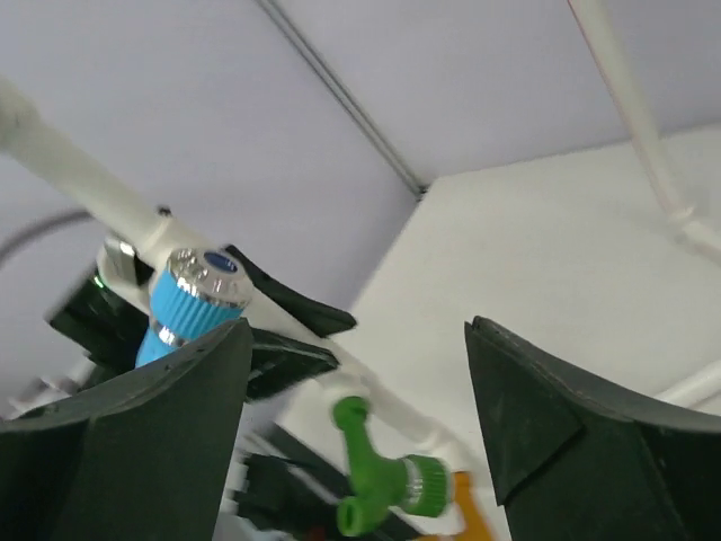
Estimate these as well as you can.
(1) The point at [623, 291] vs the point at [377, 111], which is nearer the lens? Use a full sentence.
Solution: When the point at [623, 291] and the point at [377, 111] are compared by distance to the camera, the closer is the point at [623, 291].
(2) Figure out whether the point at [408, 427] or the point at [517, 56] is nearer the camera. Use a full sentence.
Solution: In the depth comparison of the point at [517, 56] and the point at [408, 427], the closer one is the point at [408, 427].
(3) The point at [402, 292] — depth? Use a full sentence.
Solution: The picture puts the point at [402, 292] at a depth of 90.0 centimetres.
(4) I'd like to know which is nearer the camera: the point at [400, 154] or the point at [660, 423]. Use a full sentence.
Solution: Comparing how far the point at [400, 154] and the point at [660, 423] are from the camera, the nearer is the point at [660, 423].
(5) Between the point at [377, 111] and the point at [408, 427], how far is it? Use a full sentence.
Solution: The Euclidean distance from the point at [408, 427] to the point at [377, 111] measures 81.7 centimetres.
